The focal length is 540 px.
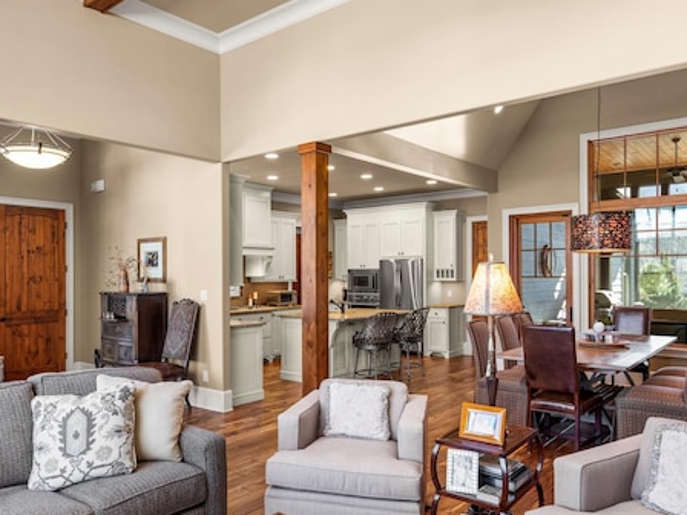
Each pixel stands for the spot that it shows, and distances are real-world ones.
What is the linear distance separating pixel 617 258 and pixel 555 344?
3.62 metres

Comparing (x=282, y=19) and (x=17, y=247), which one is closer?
(x=282, y=19)

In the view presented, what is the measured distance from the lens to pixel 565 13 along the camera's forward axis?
10.4ft

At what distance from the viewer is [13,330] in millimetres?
6386

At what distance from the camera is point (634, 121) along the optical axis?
6722 millimetres

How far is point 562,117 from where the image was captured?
7.29 metres

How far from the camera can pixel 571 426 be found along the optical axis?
4.84 meters

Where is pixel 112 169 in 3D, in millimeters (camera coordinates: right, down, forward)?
(-2911, -1112, 6623)

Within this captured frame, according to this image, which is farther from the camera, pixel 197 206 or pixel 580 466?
pixel 197 206

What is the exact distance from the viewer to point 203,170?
5.30 meters

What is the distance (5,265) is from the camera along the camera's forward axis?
6.34m

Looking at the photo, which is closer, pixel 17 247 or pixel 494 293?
pixel 494 293

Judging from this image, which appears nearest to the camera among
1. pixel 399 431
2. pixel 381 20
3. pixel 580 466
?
pixel 580 466

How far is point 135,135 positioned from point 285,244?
4.69 metres

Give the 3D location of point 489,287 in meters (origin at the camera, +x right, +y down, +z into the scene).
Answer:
(0.77, 0.16, 2.92)

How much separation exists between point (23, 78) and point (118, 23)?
3.15 feet

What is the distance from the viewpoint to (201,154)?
16.1ft

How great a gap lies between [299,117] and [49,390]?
2.84 metres

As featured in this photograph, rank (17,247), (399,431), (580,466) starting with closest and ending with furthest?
(580,466)
(399,431)
(17,247)

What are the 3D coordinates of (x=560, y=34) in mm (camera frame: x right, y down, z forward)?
(1237, -1281, 3172)

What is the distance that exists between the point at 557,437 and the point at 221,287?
3.23 metres

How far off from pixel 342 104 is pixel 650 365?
5.13m

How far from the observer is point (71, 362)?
7.01 meters
